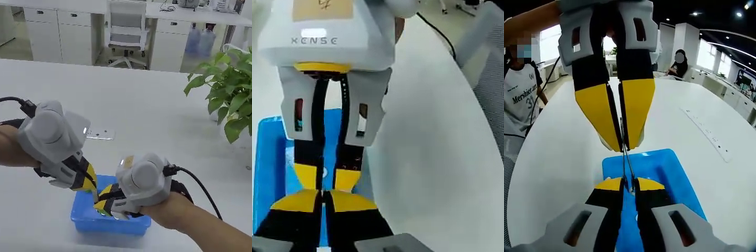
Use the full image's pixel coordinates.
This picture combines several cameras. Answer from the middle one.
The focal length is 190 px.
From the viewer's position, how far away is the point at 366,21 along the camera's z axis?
0.224ft

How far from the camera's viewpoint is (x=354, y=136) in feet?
0.482

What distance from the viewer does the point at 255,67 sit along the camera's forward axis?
1.092 ft

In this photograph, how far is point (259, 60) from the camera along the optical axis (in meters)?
0.344

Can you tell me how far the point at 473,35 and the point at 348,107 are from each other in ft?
1.139

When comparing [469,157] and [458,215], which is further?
[469,157]

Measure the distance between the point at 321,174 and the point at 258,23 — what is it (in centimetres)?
50.7

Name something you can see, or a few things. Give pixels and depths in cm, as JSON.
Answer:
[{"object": "container", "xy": [267, 174], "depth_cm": 21.8}]

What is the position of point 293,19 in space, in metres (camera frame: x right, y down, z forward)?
(-0.032, -0.043, 0.062)

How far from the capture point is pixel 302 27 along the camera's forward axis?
0.063m

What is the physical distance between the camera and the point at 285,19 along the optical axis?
62 millimetres

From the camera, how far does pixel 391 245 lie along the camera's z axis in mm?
60

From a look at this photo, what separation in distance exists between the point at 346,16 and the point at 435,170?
0.832 feet

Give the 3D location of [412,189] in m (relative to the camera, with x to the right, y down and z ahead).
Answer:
(0.052, 0.088, 0.258)

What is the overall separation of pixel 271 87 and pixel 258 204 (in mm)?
224

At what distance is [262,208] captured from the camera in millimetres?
186

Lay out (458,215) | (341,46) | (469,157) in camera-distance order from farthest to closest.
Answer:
(469,157) > (458,215) > (341,46)

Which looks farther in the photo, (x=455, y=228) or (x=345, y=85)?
(x=455, y=228)
